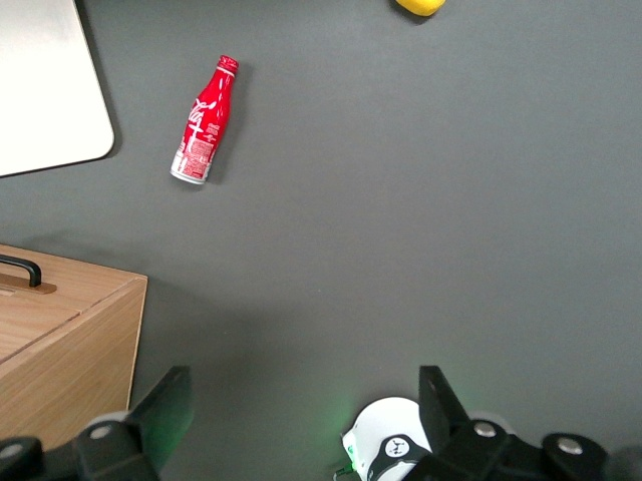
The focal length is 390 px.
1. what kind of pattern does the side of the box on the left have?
wood grain
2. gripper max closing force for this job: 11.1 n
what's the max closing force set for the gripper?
11.1 n
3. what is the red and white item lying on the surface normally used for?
it's used for holding a drink.
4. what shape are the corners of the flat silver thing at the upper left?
rounded
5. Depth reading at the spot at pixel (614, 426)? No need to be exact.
73 cm
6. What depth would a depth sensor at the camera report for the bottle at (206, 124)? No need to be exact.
56 cm
